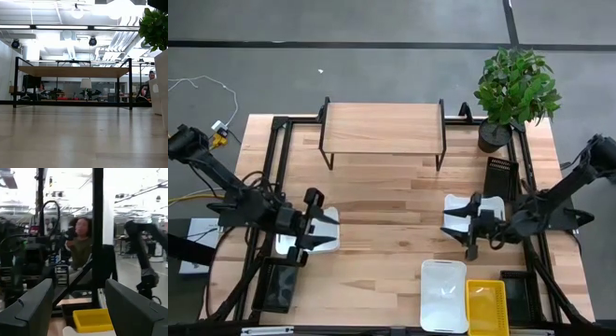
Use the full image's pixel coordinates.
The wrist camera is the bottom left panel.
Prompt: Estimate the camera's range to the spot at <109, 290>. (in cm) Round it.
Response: About 10 centimetres.

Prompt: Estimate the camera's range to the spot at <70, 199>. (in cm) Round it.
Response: About 465 centimetres.

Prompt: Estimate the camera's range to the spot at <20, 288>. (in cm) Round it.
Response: About 43 centimetres.

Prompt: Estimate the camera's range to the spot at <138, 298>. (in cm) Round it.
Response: About 8 centimetres.

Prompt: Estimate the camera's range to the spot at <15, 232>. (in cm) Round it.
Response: About 62 centimetres.

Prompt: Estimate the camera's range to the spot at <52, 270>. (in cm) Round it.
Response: About 44 centimetres.

